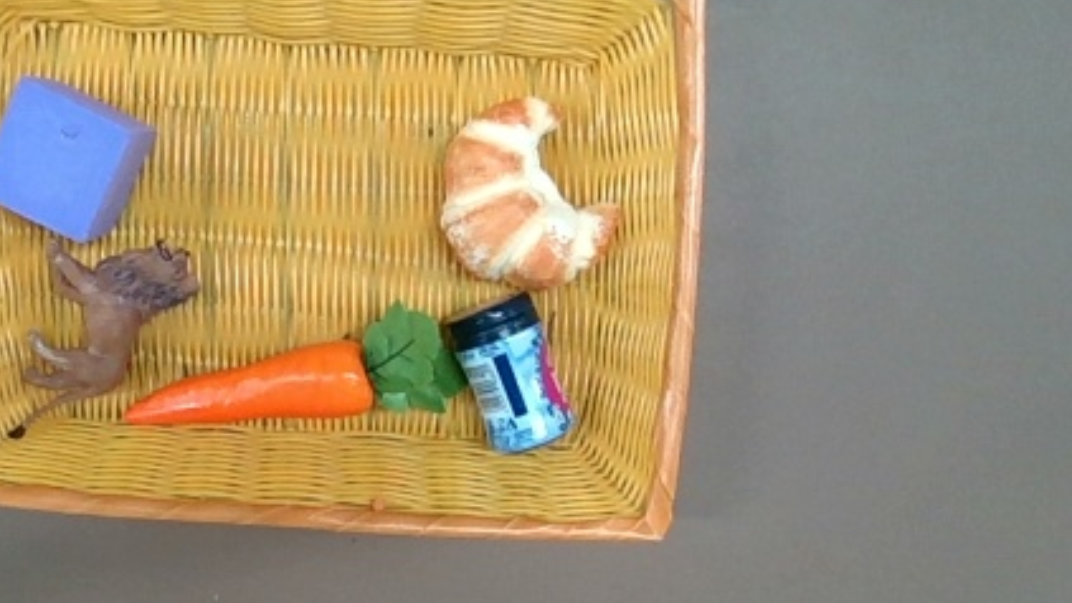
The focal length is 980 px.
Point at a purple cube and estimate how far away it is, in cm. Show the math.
Position in the image: (67, 155)
Opposite edges: (35, 222), (92, 98)
Size in the image = sqrt((92 - 35)^2 + (222 - 98)^2) = 136 px
Actual size ≈ 6.7 cm
Distance = focal length * actual size / size in the image = 980 * 6.7 / 136 = 48.3 cm
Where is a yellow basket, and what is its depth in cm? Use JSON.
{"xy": [302, 72], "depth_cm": 52.9}
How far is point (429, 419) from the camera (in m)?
0.560
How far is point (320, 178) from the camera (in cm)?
54.0
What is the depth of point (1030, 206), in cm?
53.9
